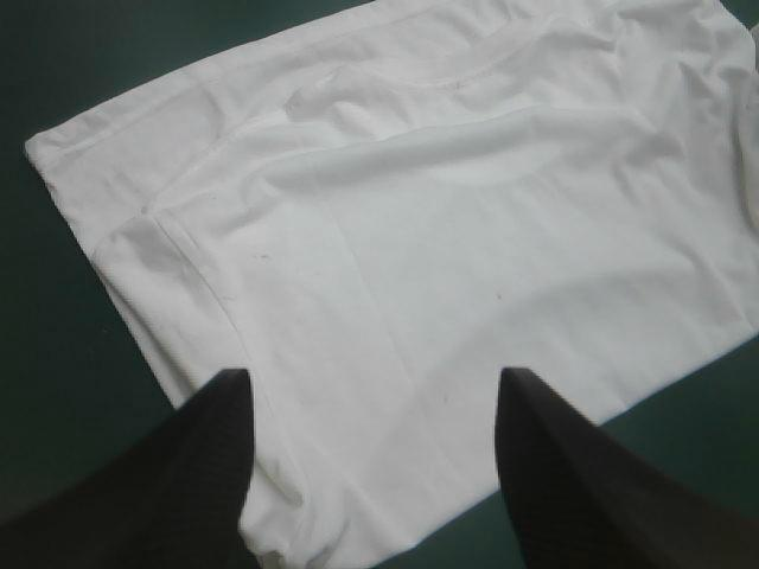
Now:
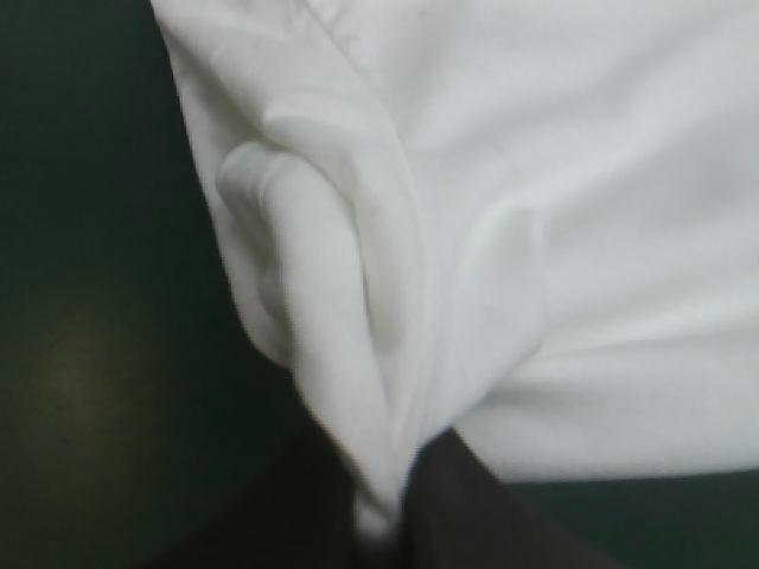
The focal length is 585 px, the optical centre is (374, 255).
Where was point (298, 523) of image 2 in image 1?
on the gripper
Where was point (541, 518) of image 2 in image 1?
on the gripper
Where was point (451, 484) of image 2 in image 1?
on the gripper
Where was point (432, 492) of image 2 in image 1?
on the gripper
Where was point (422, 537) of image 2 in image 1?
on the gripper
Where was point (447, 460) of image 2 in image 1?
on the gripper
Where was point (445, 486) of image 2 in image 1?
on the gripper
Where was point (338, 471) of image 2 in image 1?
on the gripper
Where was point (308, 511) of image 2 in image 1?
on the gripper
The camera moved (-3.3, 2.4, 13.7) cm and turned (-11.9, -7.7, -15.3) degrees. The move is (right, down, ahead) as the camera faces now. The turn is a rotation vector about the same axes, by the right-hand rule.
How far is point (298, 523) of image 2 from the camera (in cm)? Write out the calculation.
Match in image 1: it moves with the camera, so can't triangulate
Estimated depth ≈ 6.7 cm
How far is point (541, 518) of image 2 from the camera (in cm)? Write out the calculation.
Match in image 1: it moves with the camera, so can't triangulate
Estimated depth ≈ 6.9 cm
